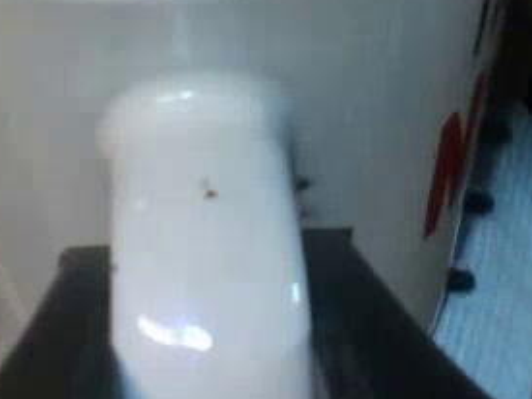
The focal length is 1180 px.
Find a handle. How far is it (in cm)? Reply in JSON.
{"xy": [207, 256], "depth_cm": 9.4}
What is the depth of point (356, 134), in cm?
12.3
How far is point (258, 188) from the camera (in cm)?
10.0
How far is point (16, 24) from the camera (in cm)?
10.6
